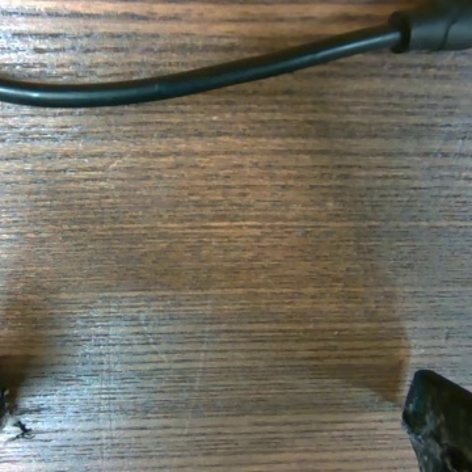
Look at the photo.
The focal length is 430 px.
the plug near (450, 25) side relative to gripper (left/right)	right
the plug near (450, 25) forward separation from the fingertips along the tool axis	6 mm
